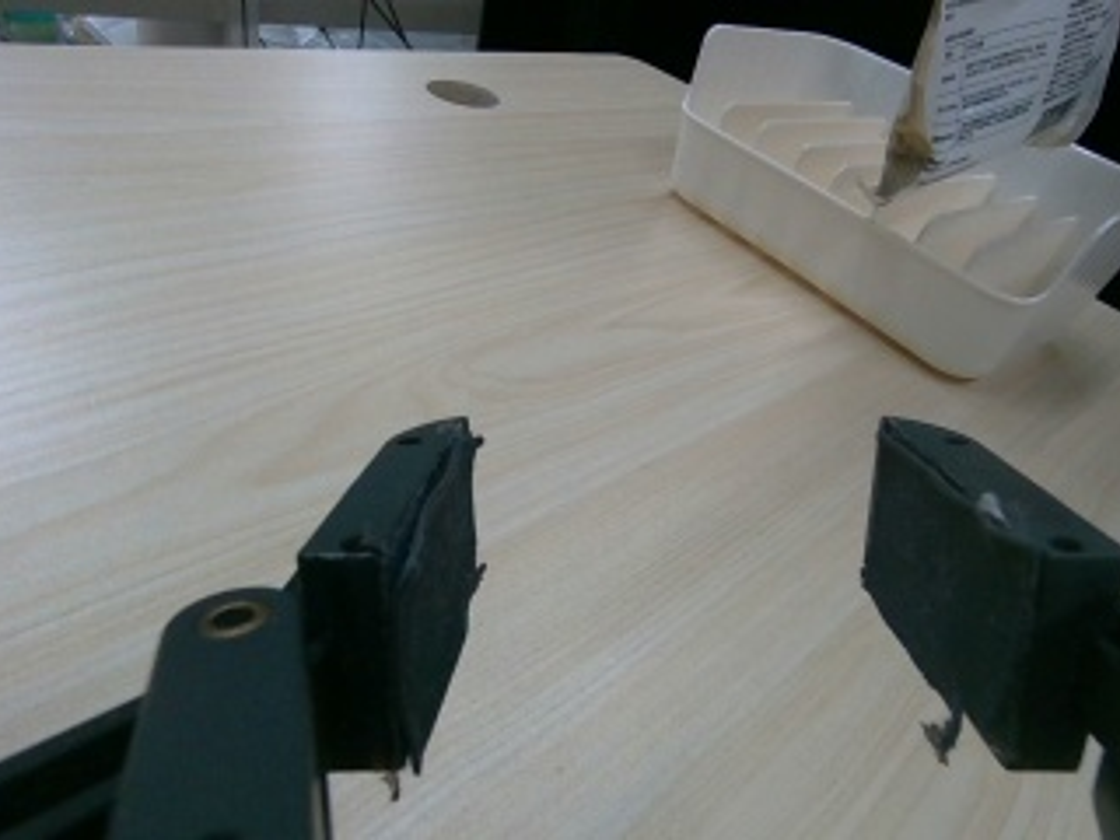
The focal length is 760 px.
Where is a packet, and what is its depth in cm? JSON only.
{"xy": [1013, 61], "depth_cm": 30.8}
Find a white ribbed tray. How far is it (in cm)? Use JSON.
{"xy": [971, 267], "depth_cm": 34.4}
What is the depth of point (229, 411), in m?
0.236
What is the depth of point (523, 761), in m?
0.175
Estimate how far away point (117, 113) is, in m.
0.369
